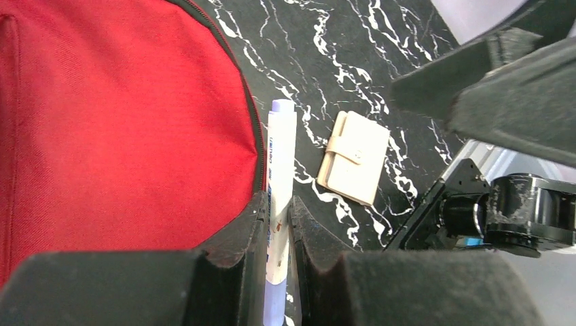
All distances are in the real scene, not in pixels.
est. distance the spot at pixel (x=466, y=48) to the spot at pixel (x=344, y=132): 225mm.
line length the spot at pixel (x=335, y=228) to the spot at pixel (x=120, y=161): 250mm.
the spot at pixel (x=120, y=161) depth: 225mm.
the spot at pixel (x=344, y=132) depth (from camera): 369mm.
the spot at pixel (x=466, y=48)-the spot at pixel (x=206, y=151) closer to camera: The spot at pixel (x=466, y=48).
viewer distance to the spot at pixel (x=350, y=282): 34mm.
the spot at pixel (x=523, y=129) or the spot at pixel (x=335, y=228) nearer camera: The spot at pixel (x=523, y=129).
